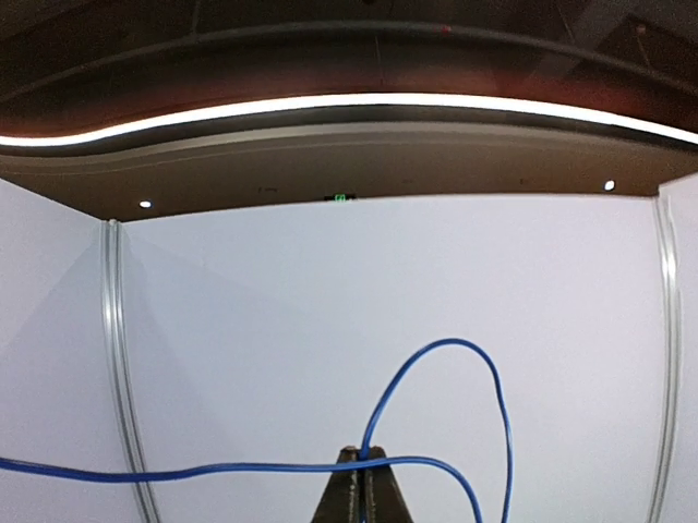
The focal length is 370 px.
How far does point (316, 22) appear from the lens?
1674 mm

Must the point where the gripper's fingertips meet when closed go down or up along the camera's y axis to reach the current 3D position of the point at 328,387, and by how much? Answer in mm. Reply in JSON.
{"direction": "down", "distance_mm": 144}

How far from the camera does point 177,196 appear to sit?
3.521 m

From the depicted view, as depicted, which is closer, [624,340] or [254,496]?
[254,496]

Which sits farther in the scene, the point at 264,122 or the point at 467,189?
the point at 467,189

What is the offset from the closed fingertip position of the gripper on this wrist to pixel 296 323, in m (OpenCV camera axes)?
(-0.106, 0.033, 0.519)

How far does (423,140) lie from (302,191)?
141.8 centimetres

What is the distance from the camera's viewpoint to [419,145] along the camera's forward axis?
2.836m

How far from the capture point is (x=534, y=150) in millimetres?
2856

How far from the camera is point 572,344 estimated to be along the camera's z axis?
0.653m

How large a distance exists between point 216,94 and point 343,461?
8.639 feet

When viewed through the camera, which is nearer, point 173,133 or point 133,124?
point 133,124

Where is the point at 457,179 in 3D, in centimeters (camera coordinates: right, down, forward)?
(97.5, -91.7, 344.5)

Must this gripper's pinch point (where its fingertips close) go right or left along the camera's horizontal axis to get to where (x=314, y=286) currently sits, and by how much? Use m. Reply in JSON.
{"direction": "left", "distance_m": 0.075}

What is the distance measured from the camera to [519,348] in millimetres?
643

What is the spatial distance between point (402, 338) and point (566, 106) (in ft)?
8.062

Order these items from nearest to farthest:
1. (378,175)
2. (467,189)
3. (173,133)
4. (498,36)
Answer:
(498,36), (173,133), (378,175), (467,189)

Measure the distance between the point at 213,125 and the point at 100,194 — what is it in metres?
1.771

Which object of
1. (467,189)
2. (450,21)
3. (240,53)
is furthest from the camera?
(467,189)

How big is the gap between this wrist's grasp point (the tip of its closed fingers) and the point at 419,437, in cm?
58.4

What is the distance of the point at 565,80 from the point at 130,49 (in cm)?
319.8

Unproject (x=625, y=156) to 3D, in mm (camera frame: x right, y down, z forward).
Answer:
(2570, -1118, 2772)

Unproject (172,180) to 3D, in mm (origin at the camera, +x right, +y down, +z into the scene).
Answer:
(-1776, -884, 3143)

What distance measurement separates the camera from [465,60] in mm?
2327

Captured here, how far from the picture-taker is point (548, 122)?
262.1 centimetres

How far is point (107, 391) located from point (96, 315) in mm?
137

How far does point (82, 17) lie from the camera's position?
158.7cm
